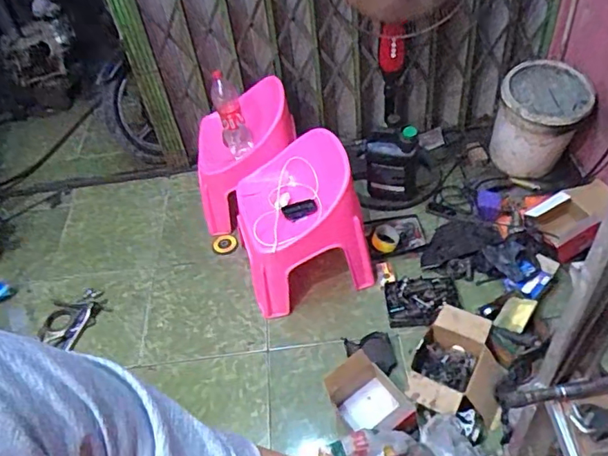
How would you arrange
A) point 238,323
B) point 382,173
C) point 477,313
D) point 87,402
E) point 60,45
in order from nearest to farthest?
1. point 87,402
2. point 477,313
3. point 238,323
4. point 382,173
5. point 60,45

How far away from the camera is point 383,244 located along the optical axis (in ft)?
5.804

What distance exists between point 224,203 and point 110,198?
0.609m

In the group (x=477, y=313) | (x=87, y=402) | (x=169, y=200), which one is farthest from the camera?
(x=169, y=200)

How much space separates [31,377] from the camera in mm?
248

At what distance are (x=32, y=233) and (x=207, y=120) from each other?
0.807 metres

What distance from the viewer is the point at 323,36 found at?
1.867 m

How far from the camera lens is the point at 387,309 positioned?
167.6cm

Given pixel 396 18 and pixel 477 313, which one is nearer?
pixel 477 313

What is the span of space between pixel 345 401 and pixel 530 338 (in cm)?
51.6

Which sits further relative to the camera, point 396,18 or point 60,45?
point 60,45

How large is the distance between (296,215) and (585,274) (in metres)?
1.023

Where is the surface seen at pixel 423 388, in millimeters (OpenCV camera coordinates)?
(304, 410, 1374)

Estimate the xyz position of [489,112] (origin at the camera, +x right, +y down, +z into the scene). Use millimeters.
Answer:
(735, -456, 2132)

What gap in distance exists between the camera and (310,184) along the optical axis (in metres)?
1.698

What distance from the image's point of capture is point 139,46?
198.8 centimetres

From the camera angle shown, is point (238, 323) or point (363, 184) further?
point (363, 184)

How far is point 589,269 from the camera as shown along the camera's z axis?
0.752 meters

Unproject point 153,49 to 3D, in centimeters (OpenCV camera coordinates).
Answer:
(-55.2, -65.3, 196.6)

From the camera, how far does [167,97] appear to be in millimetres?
2057

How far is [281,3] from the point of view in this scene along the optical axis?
191.7cm

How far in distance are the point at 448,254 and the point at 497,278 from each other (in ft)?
0.539

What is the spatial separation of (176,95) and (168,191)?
382 millimetres
